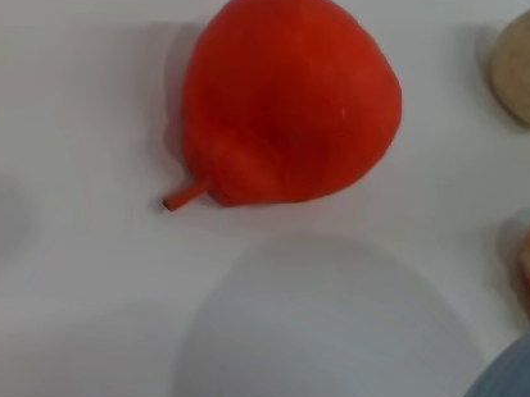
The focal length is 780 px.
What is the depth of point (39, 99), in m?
0.286
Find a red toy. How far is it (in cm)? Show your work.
Pixel: (290, 110)
Opposite edges: (182, 101), (399, 88)
Size in pixels = √((399 - 182)² + (101 - 88)²) = 217 px
True size ≈ 8.0 cm
Depth = focal length · true size / size in pixels = 780 · 8.0 / 217 = 28.8 cm
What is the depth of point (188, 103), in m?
0.291
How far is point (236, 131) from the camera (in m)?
0.284
